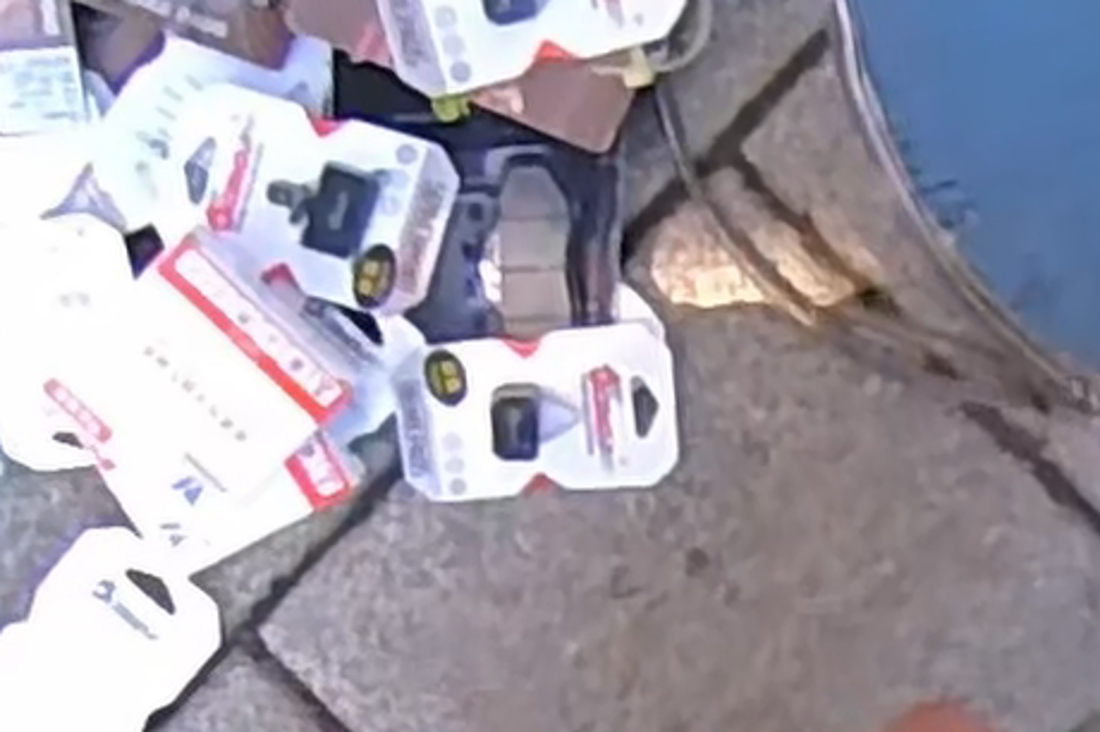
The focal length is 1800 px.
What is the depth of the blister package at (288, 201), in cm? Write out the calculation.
Endpoints: (164, 161), (443, 245)
Physical size: about 10.2 cm
Apparent size = sqrt((443 - 164)^2 + (245 - 161)^2) = 291 px
Distance from the camera = focal length * physical size / apparent size = 1800 * 10.2 / 291 = 63.1 cm
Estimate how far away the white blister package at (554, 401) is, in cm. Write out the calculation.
Endpoints: (396, 424), (676, 401)
Physical size: about 10.1 cm
Apparent size = sqrt((676 - 396)^2 + (424 - 401)^2) = 281 px
Distance from the camera = focal length * physical size / apparent size = 1800 * 10.1 / 281 = 64.7 cm
